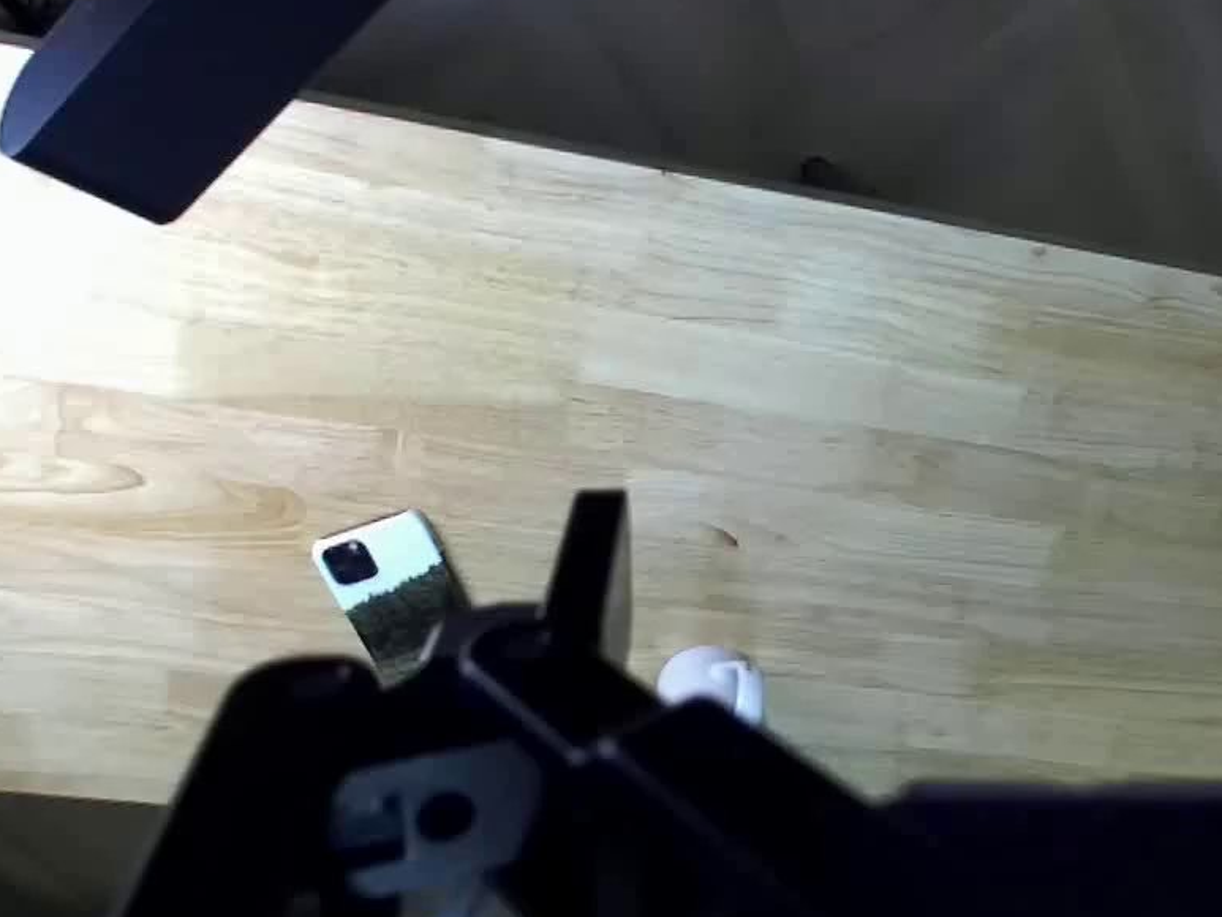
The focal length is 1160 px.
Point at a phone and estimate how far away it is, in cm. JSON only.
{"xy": [383, 563], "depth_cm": 74.1}
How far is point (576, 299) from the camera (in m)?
0.69
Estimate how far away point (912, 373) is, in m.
0.73
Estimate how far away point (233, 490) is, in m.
0.72
